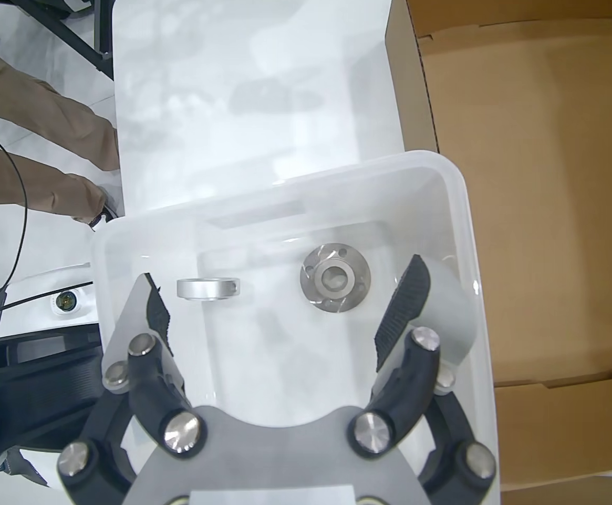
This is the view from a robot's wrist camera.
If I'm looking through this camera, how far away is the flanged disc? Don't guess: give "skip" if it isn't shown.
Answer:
20.5 cm.
